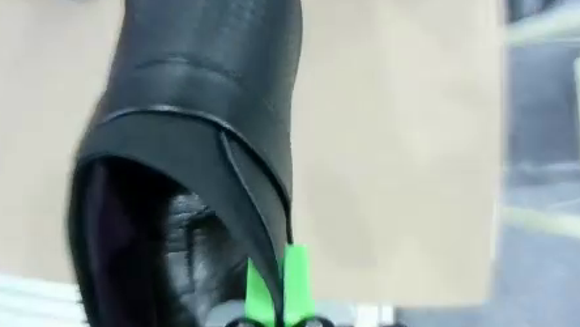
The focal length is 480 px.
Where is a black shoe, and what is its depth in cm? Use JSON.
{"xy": [182, 178], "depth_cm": 11.6}
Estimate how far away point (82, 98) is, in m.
0.442
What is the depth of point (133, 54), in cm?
14.1
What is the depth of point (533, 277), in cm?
121.7
